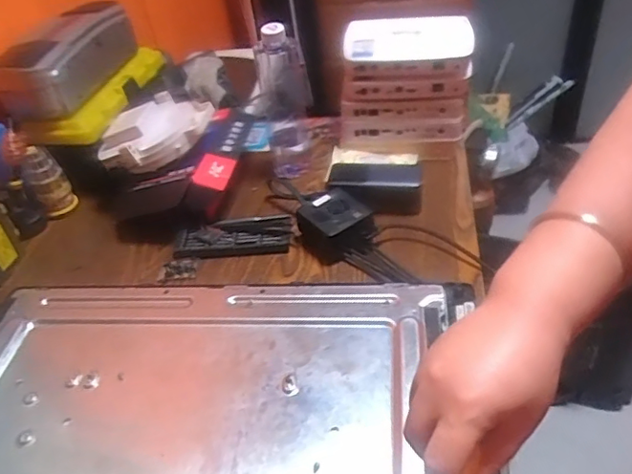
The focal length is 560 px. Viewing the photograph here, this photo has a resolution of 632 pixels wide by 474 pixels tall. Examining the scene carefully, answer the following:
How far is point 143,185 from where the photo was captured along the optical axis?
741 millimetres

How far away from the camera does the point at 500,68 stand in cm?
177.8

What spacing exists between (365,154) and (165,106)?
293 mm

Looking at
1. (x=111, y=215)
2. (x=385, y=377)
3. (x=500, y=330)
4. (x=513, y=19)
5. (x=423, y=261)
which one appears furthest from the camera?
(x=513, y=19)

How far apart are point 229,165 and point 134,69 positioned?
0.874ft

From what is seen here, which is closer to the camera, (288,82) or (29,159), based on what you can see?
(29,159)

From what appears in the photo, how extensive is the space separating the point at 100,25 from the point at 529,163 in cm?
146.2

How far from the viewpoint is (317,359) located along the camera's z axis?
56.4 cm

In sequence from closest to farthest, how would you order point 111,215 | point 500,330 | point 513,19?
point 500,330 < point 111,215 < point 513,19

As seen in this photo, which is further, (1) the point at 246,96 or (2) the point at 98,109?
(1) the point at 246,96

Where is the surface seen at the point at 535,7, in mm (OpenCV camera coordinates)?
(698, -730, 1770)

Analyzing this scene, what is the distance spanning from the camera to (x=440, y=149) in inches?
32.90

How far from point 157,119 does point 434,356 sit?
55.2 cm

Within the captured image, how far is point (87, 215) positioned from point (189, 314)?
25.8cm

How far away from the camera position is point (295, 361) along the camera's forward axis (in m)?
0.56

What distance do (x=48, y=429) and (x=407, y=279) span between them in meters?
0.40

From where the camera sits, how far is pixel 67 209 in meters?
0.79

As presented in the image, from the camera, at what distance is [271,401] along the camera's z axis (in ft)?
1.75

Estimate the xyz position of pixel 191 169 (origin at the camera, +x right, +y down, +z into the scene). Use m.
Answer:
(-0.164, -0.089, 0.734)

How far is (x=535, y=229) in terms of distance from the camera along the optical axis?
0.35m

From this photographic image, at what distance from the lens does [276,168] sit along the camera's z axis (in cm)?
84.4

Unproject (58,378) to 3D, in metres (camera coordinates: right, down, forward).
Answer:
(-0.263, 0.145, 0.570)

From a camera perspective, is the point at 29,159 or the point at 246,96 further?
the point at 246,96
